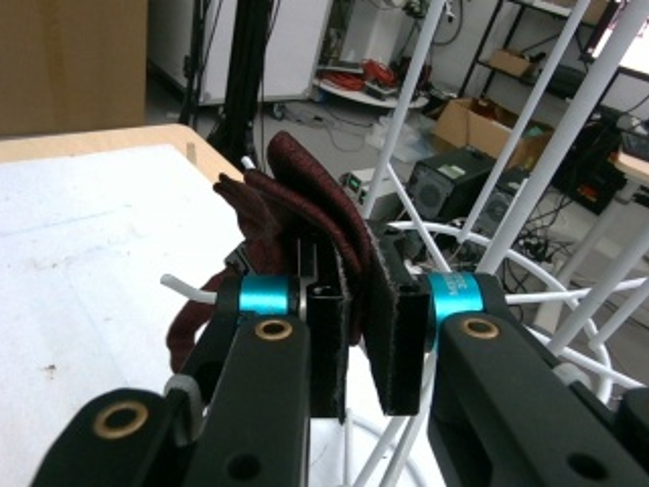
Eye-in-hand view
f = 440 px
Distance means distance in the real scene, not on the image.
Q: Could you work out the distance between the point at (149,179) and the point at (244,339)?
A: 53 centimetres
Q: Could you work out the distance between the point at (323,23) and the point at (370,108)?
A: 78 centimetres
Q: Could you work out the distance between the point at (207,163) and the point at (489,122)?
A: 216 centimetres
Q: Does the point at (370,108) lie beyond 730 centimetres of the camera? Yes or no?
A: No
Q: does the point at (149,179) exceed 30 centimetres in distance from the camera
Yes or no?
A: Yes
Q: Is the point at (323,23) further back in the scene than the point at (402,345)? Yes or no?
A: Yes
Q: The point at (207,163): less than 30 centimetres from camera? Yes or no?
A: No
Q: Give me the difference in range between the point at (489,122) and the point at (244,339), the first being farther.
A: 237 centimetres
